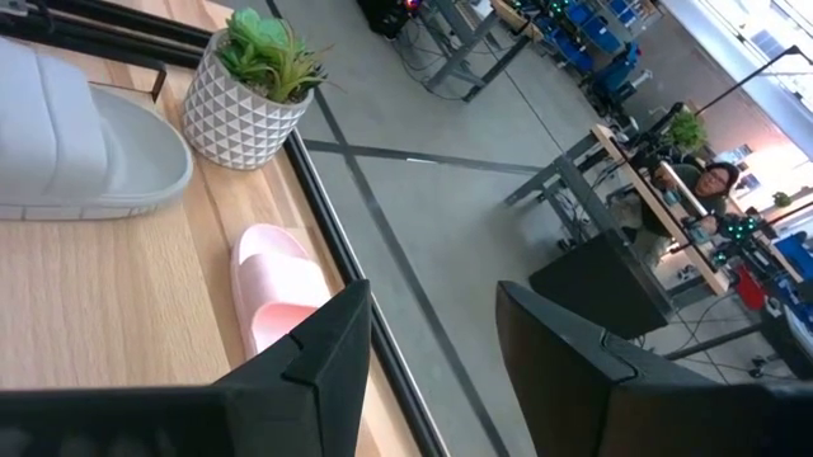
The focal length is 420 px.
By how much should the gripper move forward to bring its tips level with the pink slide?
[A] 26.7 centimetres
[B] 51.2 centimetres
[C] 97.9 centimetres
A
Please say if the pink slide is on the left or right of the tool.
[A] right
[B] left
B
